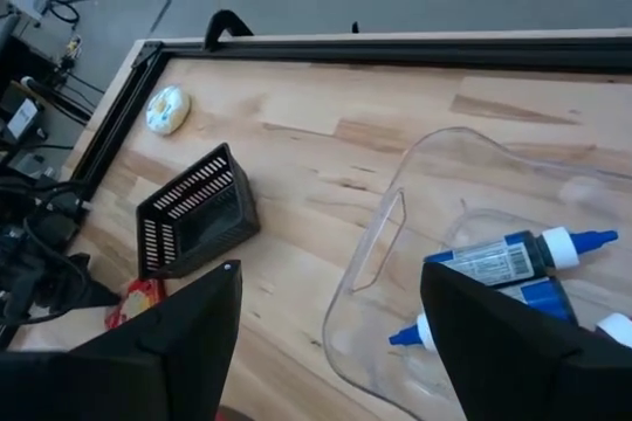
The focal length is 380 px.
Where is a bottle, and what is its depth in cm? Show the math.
Position in the image: (506, 261)
Edge pixels: (517, 233), (527, 279)
Size in pixels = √((527 - 517)² + (279 - 233)²) = 47 px
Actual size ≈ 3.1 cm
Depth = focal length × actual size / size in pixels = 380 × 3.1 / 47 = 25.1 cm
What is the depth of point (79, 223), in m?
0.666
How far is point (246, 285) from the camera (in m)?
0.419
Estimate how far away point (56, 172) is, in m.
0.801
